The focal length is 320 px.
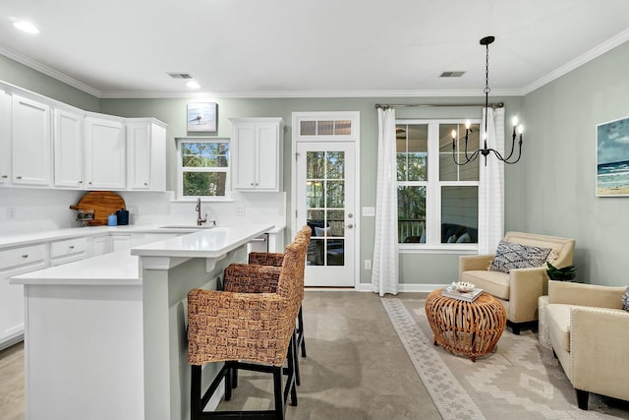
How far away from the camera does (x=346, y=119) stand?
4.42 m

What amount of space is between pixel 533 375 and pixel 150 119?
4627mm

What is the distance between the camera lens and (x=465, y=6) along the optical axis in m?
2.42

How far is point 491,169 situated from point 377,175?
1.46 metres

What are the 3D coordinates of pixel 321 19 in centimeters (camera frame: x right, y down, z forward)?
(6, -153, 261)

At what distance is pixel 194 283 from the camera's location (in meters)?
1.61

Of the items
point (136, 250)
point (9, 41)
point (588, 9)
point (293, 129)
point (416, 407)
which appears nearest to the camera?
point (136, 250)

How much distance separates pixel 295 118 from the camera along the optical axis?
4.41 meters

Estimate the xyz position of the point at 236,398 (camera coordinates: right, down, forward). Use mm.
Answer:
(-485, 1171, 2018)

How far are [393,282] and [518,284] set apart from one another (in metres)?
1.56

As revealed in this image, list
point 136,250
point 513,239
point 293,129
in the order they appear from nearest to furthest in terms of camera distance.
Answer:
point 136,250 → point 513,239 → point 293,129

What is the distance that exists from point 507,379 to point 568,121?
2.81m

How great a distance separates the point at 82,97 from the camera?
13.6ft

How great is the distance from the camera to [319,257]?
14.7 ft

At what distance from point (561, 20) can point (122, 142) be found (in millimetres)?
4682

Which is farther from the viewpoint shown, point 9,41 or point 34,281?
point 9,41

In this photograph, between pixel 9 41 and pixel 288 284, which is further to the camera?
pixel 9 41

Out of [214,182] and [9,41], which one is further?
[214,182]

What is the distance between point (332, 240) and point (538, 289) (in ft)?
7.74

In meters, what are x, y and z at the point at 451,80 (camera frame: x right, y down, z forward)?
(1.66, -1.57, 3.93)

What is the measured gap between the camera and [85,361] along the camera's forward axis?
1488 mm

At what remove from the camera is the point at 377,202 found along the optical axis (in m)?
4.30

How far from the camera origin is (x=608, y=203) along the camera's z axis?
3.00m
